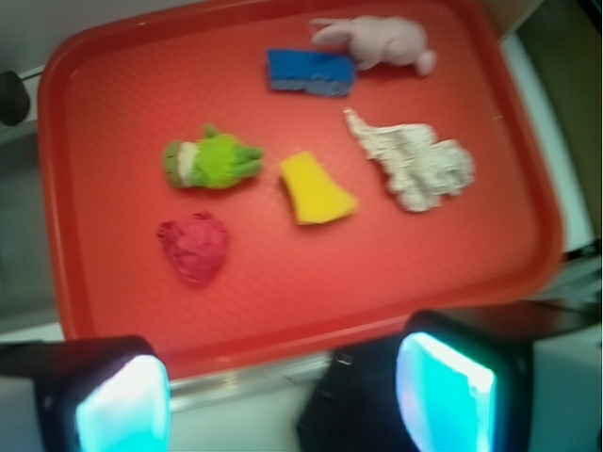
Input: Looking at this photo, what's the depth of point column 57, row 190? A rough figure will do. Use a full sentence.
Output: Looking through the camera, point column 57, row 190 is about 0.23 m away.
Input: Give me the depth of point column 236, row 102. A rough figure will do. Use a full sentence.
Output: The estimated depth of point column 236, row 102 from the camera is 0.26 m.
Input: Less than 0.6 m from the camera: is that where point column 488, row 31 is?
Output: Yes
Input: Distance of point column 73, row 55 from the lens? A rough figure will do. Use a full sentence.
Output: Seen from the camera, point column 73, row 55 lies at a depth of 0.25 m.
